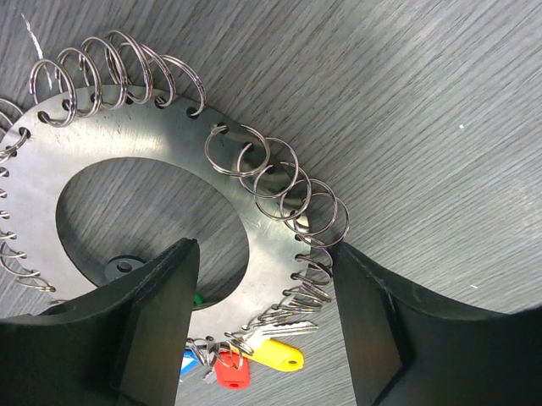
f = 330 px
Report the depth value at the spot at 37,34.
approximately 0.108 meters
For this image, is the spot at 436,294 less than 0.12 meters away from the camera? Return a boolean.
true
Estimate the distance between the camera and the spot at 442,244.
approximately 0.143 meters
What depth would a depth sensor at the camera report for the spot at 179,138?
approximately 0.124 meters
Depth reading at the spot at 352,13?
approximately 0.096 meters
